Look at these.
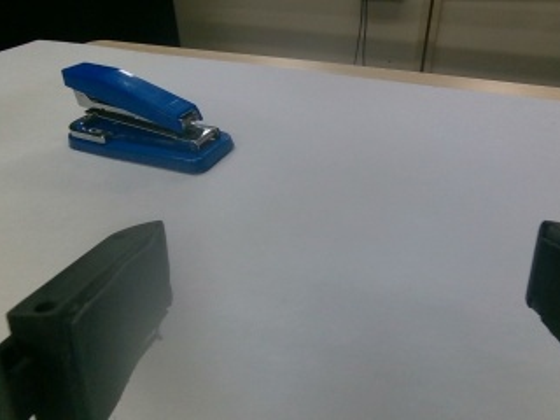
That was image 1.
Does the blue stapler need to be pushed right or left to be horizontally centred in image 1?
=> Right
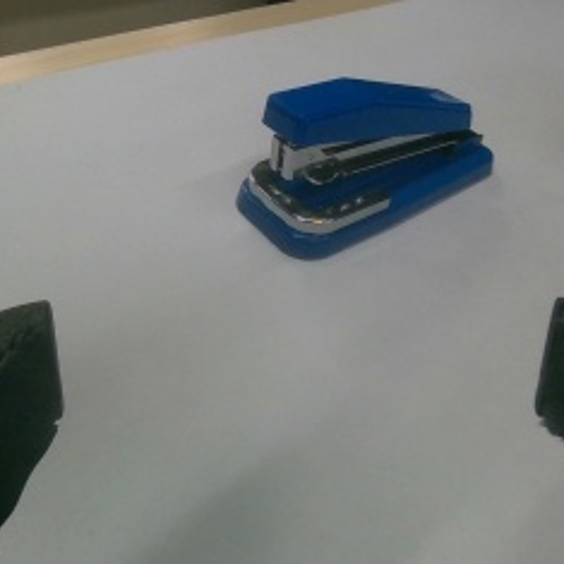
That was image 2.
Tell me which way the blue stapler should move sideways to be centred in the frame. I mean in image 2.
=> Left
